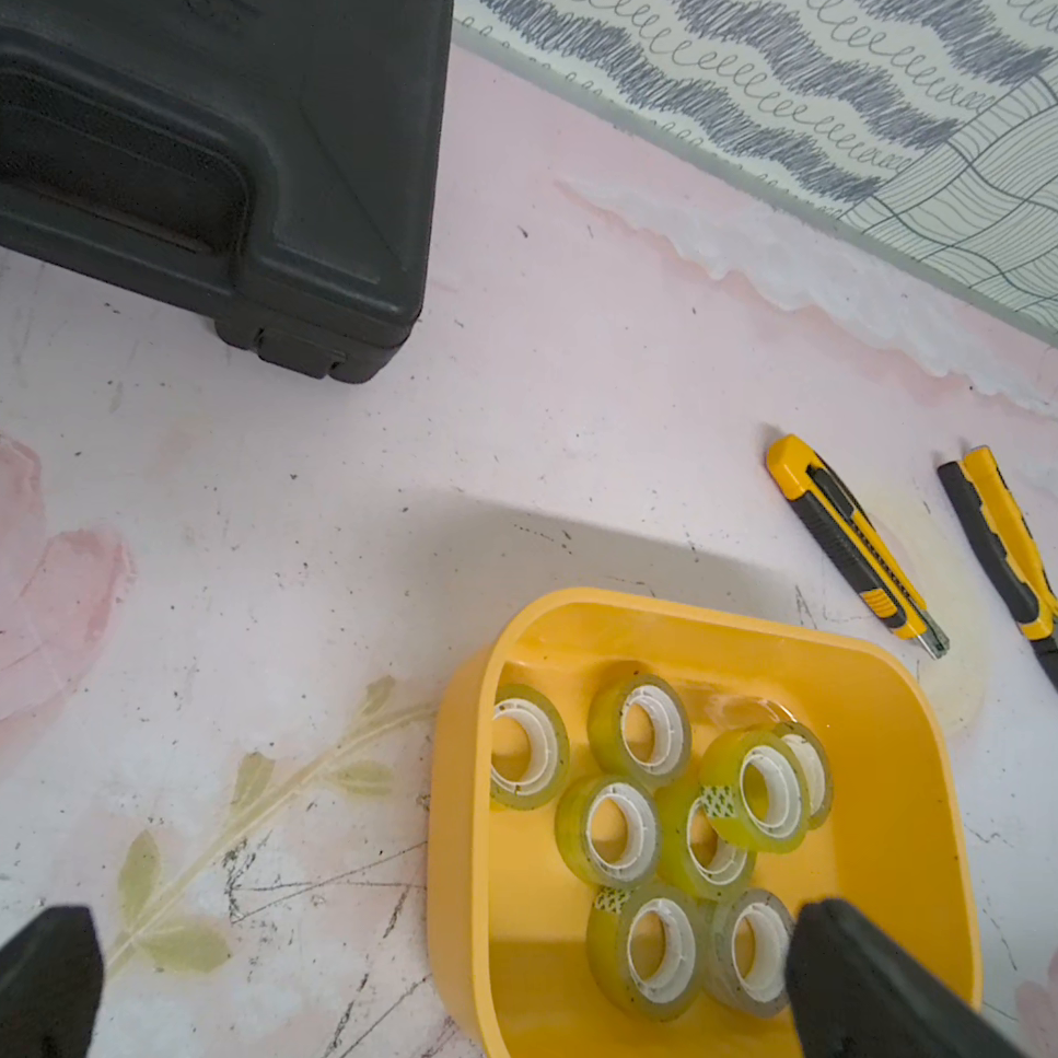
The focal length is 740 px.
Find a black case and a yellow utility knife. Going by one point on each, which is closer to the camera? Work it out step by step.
Black case: at (134, 83), depth ≈ 25.1 cm
Yellow utility knife: at (812, 484), depth ≈ 42.3 cm
Compare the depths: 25.1 < 42.3
Answer: black case
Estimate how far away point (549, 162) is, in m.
0.429
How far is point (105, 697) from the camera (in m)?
0.254
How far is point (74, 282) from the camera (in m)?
0.288
